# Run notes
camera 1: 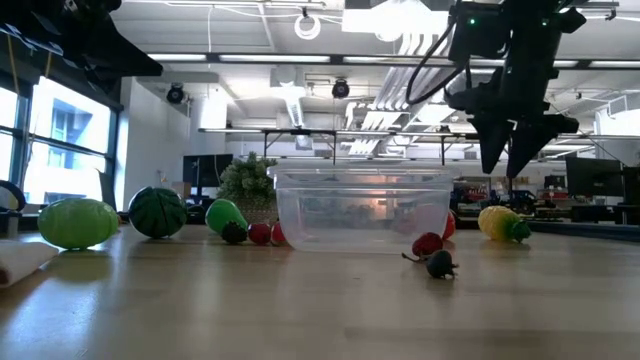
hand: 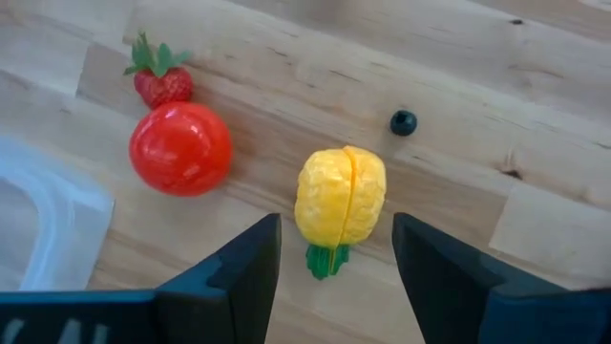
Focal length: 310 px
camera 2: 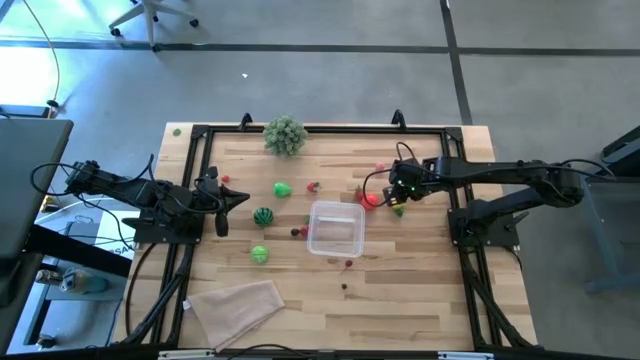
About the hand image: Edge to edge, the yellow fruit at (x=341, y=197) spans 0.05 m.
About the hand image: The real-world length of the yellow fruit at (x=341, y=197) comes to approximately 0.08 m.
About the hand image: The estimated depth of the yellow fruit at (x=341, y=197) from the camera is 0.16 m.
